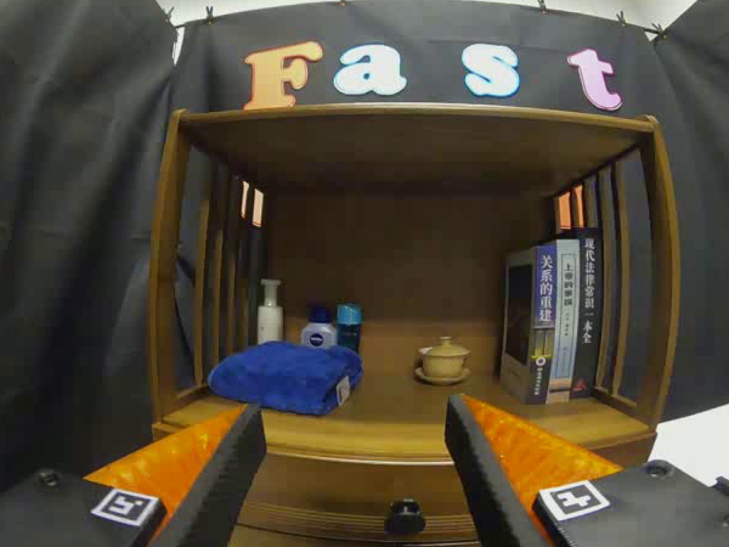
### camera distance: the spot at pixel x=395, y=150 less than the spot at pixel x=362, y=223? Return a boolean.
true

### The folded blue towel located at x=287, y=376 is how far from the spot at pixel x=272, y=60? It may not be in the frame, in which case answer "null".
It's about 137.4 cm.

### the spot at pixel x=429, y=125 further from lens than the lidded tea cup
Return a boolean. It may not be in the frame, in which case answer "null".
false

### how far away is the spot at pixel x=444, y=62 from the camera in this shot
Maybe 120.9 cm.

